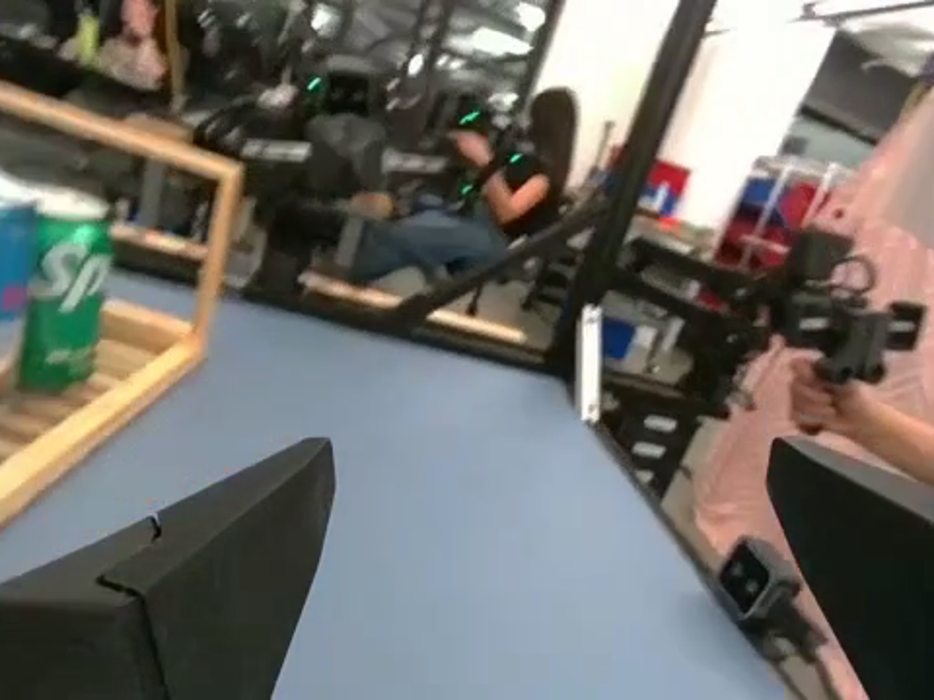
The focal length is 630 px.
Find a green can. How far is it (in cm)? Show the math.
Pixel: (74, 226)
Opposite edges: (58, 391), (76, 191)
Span in the image = √((76 - 58)² + (391 - 191)²) = 201 px
True span ≈ 13.2 cm
Distance = focal length · true span / span in the image = 630 · 13.2 / 201 = 41.4 cm
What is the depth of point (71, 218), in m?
0.383
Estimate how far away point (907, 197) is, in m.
1.900
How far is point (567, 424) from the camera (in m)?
0.659
